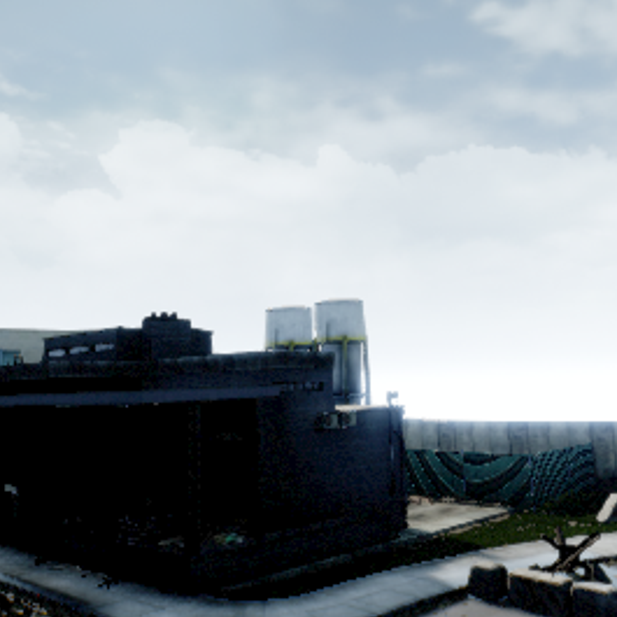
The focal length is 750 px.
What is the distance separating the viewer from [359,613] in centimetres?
2037

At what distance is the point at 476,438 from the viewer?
4424cm

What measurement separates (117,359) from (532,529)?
1846 centimetres

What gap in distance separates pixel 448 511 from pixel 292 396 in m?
11.7

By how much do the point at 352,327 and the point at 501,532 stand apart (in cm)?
3219

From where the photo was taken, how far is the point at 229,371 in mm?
28016

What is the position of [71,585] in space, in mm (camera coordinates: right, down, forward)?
(-7412, 8623, 24682)

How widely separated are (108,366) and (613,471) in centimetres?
2546

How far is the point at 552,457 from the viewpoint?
119 ft

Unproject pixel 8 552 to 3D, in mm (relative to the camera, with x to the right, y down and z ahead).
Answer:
(-11468, 9280, 30093)

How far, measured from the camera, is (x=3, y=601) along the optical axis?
2392 centimetres

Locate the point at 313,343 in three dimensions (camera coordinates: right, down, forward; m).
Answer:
(0.55, 2.97, 66.96)

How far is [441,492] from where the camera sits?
3822cm

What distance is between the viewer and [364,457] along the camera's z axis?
3011 centimetres

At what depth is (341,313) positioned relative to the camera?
61024 millimetres

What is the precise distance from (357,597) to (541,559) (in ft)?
23.2

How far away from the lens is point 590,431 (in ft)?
129

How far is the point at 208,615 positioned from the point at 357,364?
41610 millimetres
